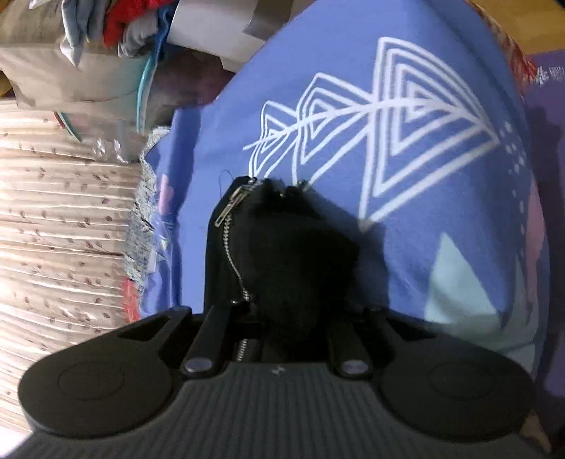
(1) Estimate how far from the lens the beige patterned curtain seen at column 63, row 219 is. Reply in plain English.
Solution: Roughly 43.9 in from the viewpoint.
(2) whats closer to the camera point column 188, row 36 or point column 375, row 322
Reply in plain English.
Solution: Going with point column 375, row 322.
(3) distance camera point column 87, row 322
Reply in plain English.
Solution: I'd say 47.1 in.
(4) Between point column 386, row 42 and point column 54, row 245, which is further from where the shot was taken? Reply in plain English.
Solution: Point column 54, row 245 is further.
(5) Give me the direct distance from the beige patterned curtain seen at column 63, row 219 to point column 303, row 24. Reply in plain English.
Solution: Roughly 59.9 in in a straight line.
(6) Compute the norm of the vector from point column 188, row 36 to point column 386, row 42. Reply in plain English.
Solution: Just about 13.6 in.
